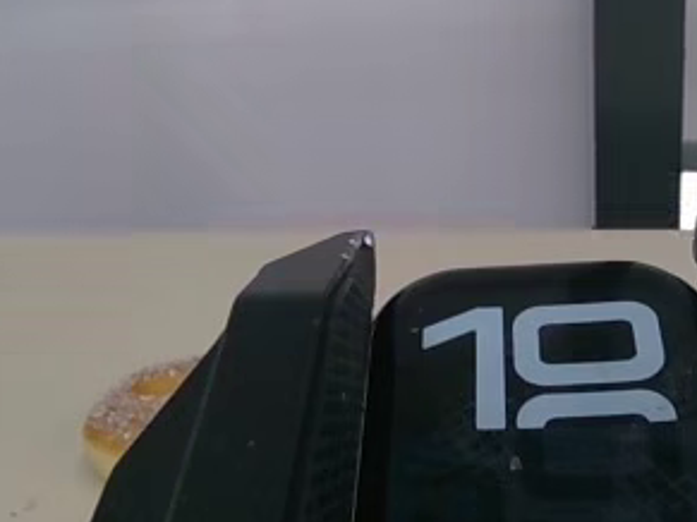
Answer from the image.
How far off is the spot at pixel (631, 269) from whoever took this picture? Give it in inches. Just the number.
3.8

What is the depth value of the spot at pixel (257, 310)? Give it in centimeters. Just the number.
8.2

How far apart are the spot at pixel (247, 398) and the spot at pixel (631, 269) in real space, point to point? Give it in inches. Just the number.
1.8

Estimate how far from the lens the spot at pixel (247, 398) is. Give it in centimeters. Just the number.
7.2

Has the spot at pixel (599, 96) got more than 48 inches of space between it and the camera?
No

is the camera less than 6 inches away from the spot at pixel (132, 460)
Yes

